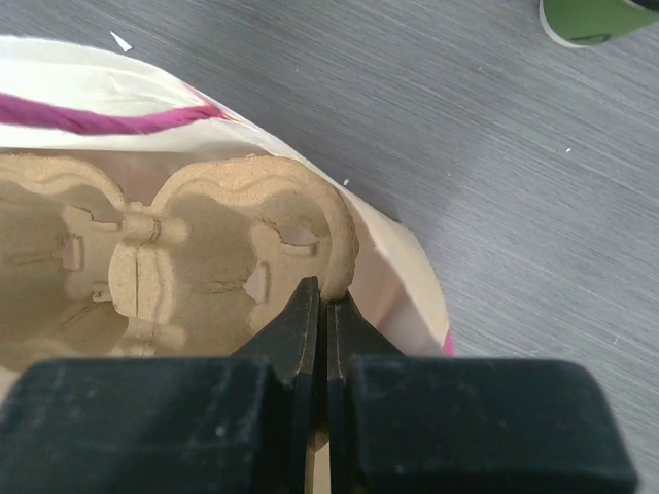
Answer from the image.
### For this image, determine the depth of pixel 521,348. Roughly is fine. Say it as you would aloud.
Thirty-four centimetres.

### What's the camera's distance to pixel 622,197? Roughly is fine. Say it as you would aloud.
Thirty-one centimetres.

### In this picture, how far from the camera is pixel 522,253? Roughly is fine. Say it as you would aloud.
Thirty-two centimetres.

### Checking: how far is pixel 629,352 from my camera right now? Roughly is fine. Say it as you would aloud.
Thirty-three centimetres.

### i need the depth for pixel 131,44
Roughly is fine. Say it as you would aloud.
Thirty-three centimetres.

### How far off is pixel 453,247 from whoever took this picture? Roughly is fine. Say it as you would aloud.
Thirty-three centimetres.

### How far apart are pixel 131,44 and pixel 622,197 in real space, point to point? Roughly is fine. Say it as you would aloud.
Forty-one centimetres.

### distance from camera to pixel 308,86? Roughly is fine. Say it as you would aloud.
Thirty-two centimetres.

